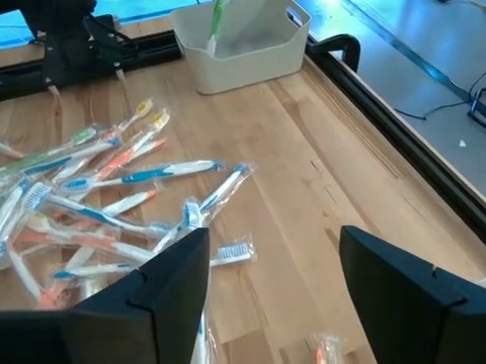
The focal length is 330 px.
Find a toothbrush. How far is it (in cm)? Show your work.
Pixel: (82, 185)
Edges: (60, 188), (222, 162)
Apparent size = √((222 - 60)² + (188 - 162)²) = 164 px
Real size ≈ 18.4 cm
Depth = focal length × real size / apparent size = 330 × 18.4 / 164 = 37.0 cm
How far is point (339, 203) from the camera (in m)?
0.365
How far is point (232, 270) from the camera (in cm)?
32.0
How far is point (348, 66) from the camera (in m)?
0.548
